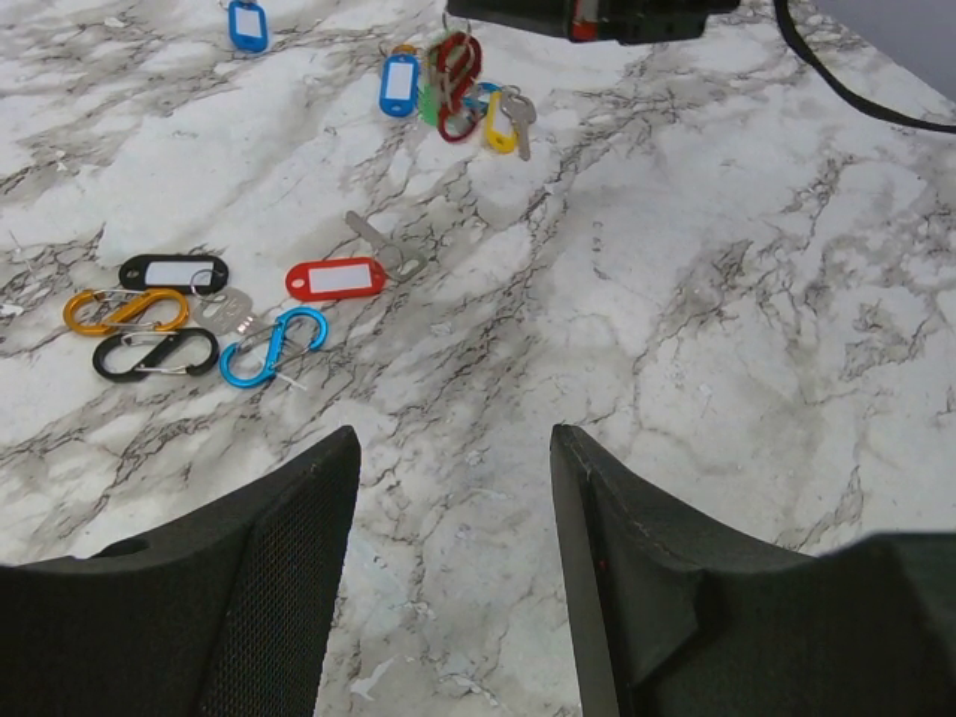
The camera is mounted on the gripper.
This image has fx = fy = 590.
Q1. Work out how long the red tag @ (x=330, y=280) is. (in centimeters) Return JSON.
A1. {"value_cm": 4.9}

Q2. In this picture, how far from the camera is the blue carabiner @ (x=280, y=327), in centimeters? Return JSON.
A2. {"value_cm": 27.1}

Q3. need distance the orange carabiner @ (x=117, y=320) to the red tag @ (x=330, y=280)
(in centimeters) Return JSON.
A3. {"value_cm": 9.6}

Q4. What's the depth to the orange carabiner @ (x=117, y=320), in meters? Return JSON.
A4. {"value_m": 0.260}

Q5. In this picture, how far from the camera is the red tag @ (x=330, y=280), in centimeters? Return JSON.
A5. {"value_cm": 29.2}

